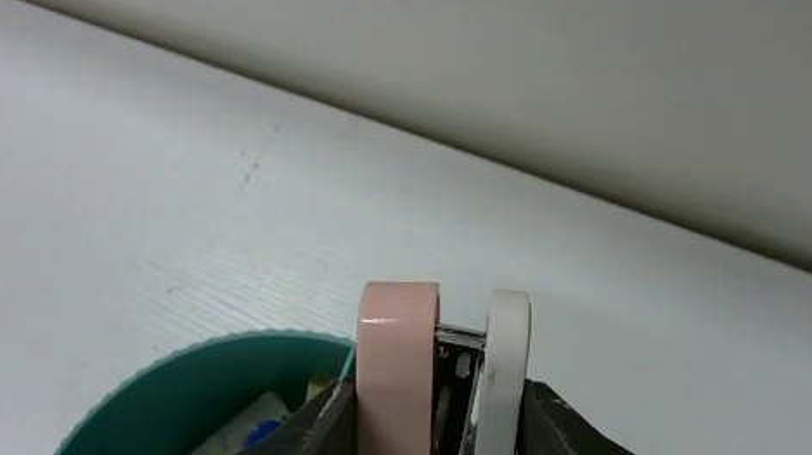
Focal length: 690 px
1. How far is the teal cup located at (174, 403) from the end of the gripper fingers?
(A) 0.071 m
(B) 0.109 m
(B) 0.109 m
